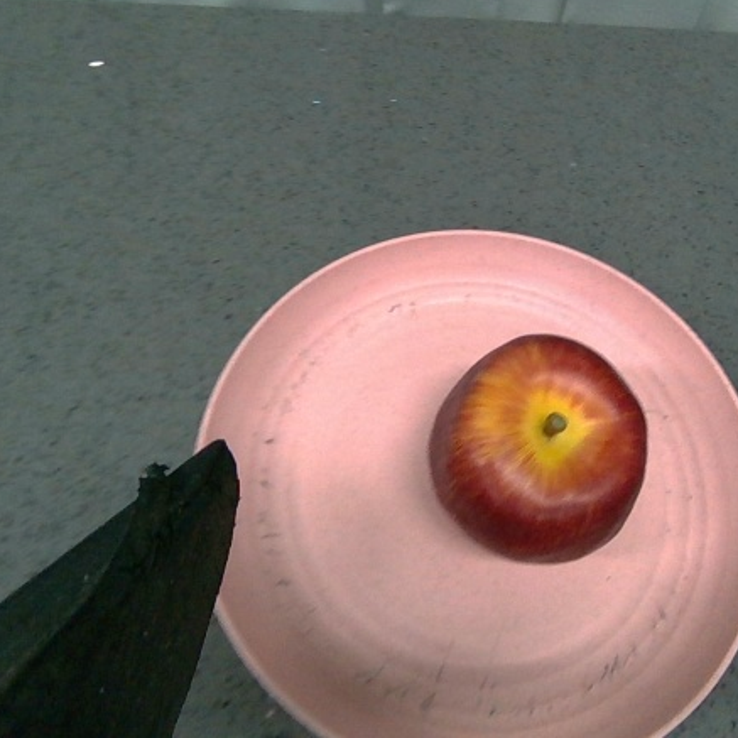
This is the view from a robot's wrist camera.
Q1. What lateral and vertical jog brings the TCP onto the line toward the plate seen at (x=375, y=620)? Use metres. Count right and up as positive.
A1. (-0.037, -0.149)

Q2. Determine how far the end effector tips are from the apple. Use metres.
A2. 0.122

